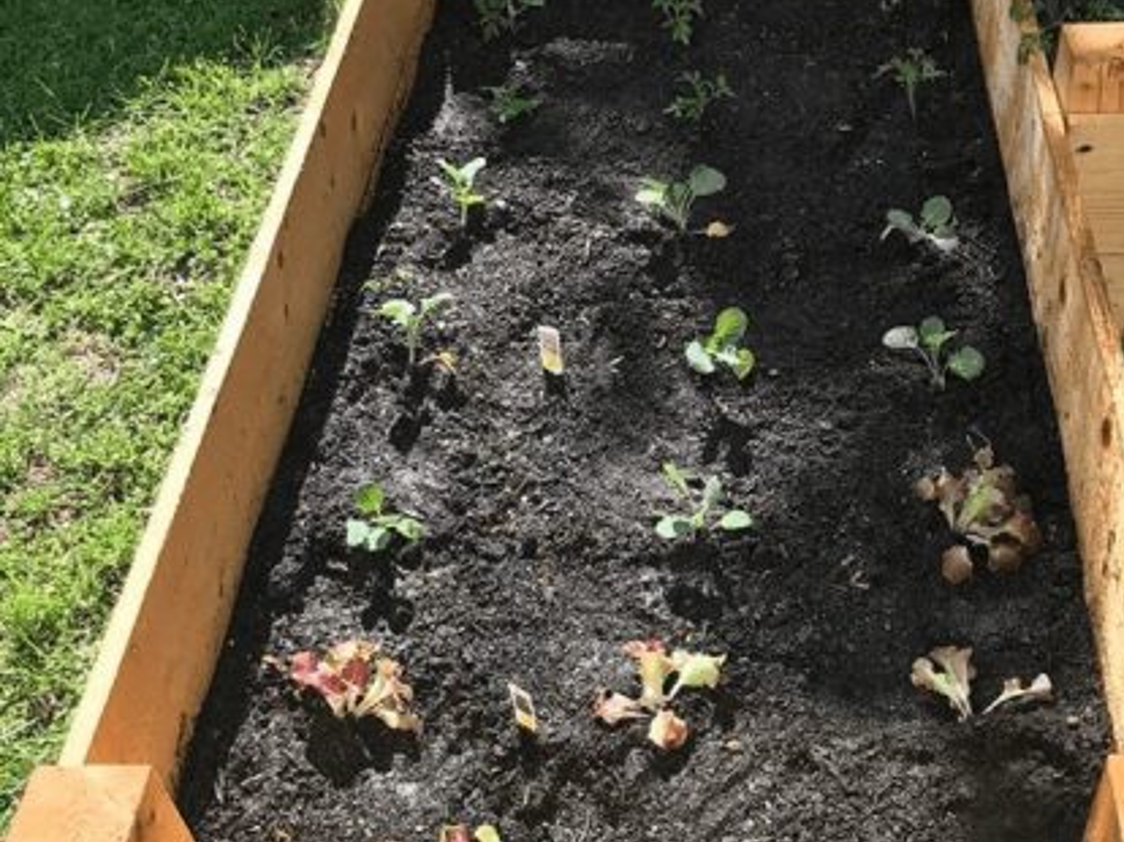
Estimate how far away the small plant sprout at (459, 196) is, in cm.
304.7
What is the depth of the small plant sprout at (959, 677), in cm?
216.8
